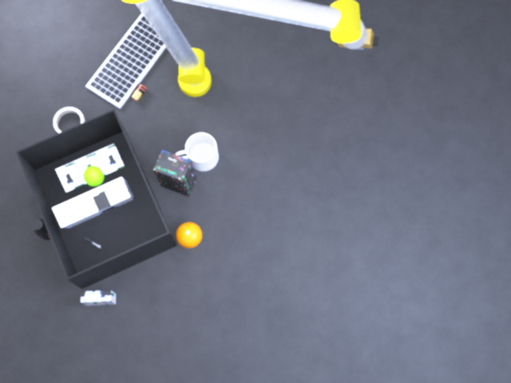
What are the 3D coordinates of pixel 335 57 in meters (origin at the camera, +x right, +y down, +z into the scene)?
(0.250, -0.417, 2.452)

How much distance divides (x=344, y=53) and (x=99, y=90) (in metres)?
0.768

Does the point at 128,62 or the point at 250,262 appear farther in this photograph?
the point at 128,62

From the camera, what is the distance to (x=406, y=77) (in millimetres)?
2430

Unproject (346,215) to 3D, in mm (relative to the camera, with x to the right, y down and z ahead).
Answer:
(267, 69, 2316)

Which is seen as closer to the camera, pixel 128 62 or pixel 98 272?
pixel 98 272

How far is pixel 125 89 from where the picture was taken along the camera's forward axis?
7.938 ft

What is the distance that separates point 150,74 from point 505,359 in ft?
4.407

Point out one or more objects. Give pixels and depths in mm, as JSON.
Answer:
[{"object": "keyboard", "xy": [128, 63], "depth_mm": 2443}]

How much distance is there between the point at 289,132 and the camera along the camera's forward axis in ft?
7.839

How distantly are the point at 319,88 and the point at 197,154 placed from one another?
0.428m

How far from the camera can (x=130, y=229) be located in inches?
91.12

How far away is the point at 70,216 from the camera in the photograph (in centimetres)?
217.0

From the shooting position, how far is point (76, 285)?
86.73 inches

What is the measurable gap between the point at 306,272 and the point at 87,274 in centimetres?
62.0

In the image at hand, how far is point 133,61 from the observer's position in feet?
8.021

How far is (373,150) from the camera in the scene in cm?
236.8
